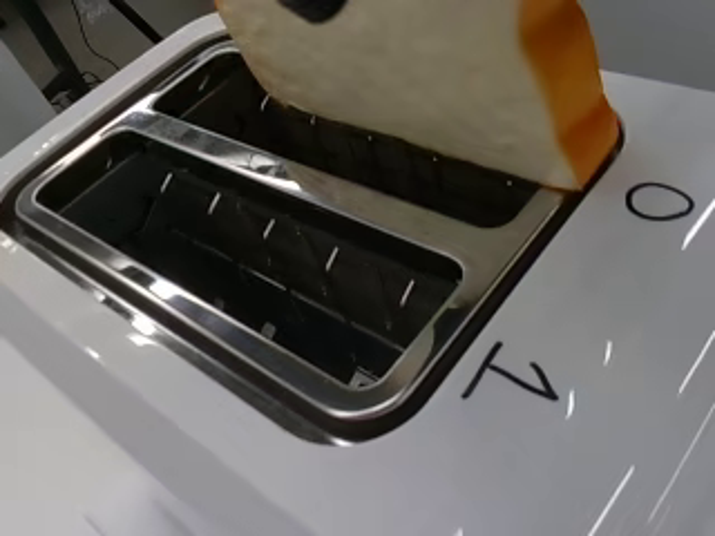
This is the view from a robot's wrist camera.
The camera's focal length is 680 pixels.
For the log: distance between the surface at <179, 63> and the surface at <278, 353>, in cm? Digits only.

14.6

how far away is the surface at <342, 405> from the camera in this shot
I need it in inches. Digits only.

5.3

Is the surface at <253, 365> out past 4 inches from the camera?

Yes.

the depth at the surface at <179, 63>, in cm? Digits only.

24.9

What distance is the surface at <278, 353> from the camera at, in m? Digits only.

0.146

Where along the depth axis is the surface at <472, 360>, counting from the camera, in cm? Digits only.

13.5

